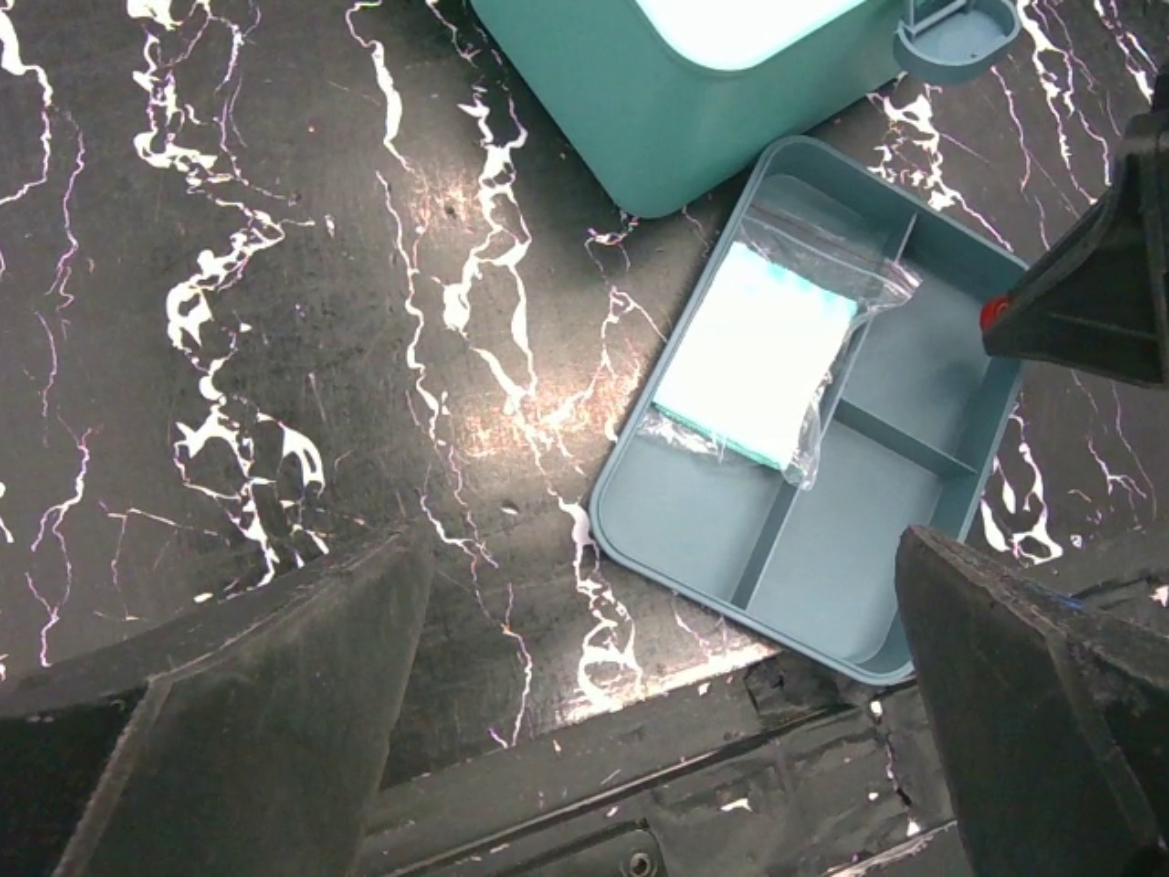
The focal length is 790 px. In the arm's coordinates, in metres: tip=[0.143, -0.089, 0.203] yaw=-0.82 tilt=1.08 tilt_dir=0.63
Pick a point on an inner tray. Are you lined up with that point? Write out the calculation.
Inner tray: pixel (775, 552)
Going straight down, the gripper lands at: (560, 572)
Gap right in the image ≈ 0.095 m
Gap up in the image ≈ 0.010 m
Image right, in the arm's axes = (cos(yaw), sin(yaw)) = (cos(-0.82), sin(-0.82)) = (0.682, -0.731)
Image up, in the arm's axes = (-sin(yaw), cos(yaw)) = (0.731, 0.682)
Move = gap right × image right + gap up × image up = 0.095 × (0.682, -0.731) + 0.010 × (0.731, 0.682) = (0.072, -0.063) m
Goal = tip + move = (0.143, -0.089) + (0.072, -0.063) = (0.215, -0.152) m
Length of the move = √(0.072² + (-0.063)²) = 0.096 m
Lined up (within 0.02 m)? 0.096 ≥ 0.02, so no
